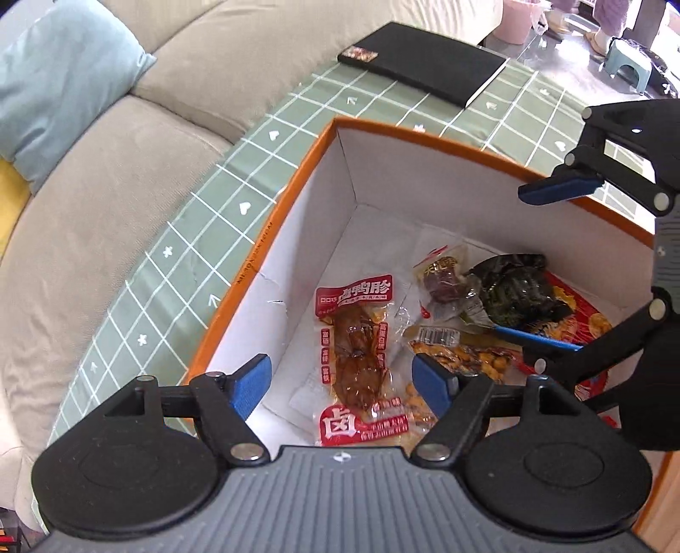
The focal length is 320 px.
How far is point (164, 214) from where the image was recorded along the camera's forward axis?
1.196 feet

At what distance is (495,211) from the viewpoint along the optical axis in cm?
21.0

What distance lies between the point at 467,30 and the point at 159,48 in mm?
808

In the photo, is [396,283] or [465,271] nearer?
[465,271]

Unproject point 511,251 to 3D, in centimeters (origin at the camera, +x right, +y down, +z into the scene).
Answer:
(14.7, -2.8, 24.4)

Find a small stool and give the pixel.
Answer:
(630,61)

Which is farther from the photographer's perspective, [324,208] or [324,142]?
[324,208]

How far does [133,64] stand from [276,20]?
1.158ft

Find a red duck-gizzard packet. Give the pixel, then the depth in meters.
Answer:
[357,349], 0.229 meters

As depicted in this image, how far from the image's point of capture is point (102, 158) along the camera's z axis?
422 millimetres

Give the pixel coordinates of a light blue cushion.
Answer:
[55,76]

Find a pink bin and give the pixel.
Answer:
[518, 21]

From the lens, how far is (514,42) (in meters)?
0.883

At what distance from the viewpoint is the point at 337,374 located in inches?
9.03

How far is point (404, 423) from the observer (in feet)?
0.659

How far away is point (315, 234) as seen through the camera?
23.9 centimetres

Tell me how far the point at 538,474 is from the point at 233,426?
0.229 ft

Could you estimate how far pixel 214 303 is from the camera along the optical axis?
297 millimetres

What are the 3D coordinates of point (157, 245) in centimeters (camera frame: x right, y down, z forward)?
(-22.5, -4.6, 33.8)

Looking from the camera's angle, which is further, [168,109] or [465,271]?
[168,109]

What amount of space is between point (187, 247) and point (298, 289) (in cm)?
16.9

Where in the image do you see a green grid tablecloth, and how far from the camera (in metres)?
(213, 221), 0.329 metres

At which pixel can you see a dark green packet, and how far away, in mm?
(514, 289), 210 mm
